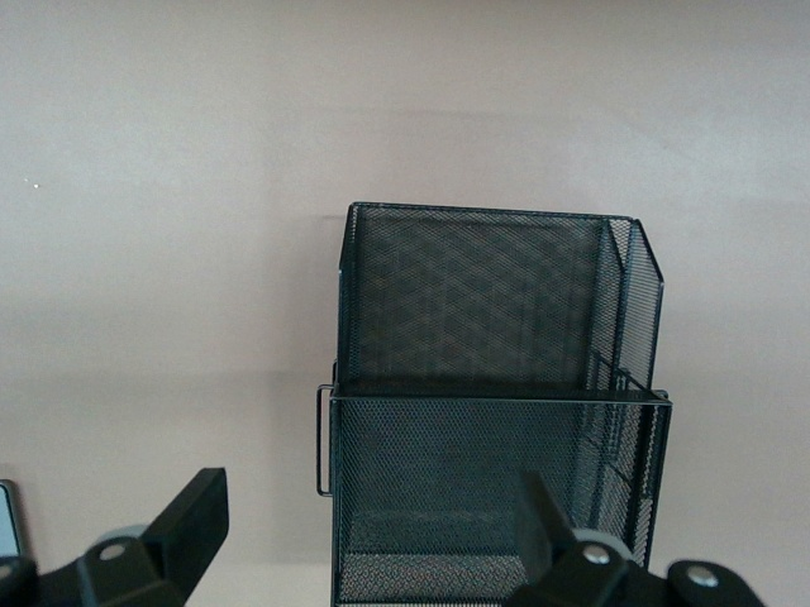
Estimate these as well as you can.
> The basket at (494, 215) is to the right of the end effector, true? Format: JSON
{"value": true}
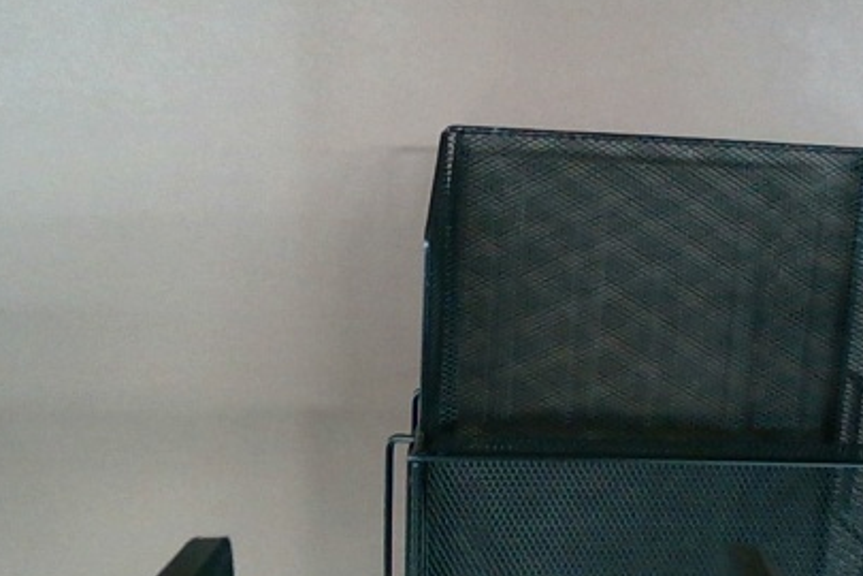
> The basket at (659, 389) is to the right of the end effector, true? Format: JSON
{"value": true}
